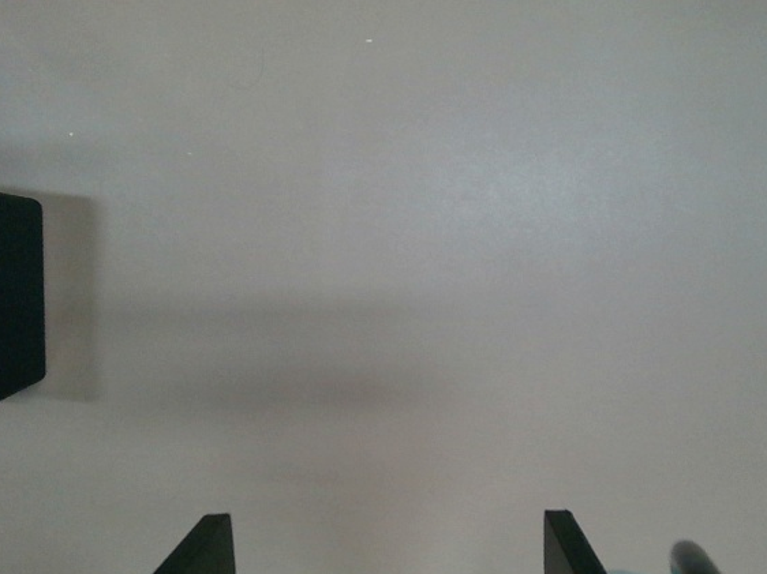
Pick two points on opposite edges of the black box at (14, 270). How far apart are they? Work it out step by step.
True size ≈ 21.3 cm
Edge pixels: (14, 197), (14, 393)
Apparent size = 393 - 197 = 196 px
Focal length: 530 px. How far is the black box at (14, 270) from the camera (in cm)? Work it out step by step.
Distance from the camera = focal length · true size / apparent size = 530 · 21.3 / 196 = 57.6 cm
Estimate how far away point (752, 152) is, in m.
0.585
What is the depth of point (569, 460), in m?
0.656
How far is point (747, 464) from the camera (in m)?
0.651
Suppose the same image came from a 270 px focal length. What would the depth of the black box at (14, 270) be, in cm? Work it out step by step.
Distance from the camera = focal length · true size / apparent size = 270 · 21.3 / 196 = 29.3 cm
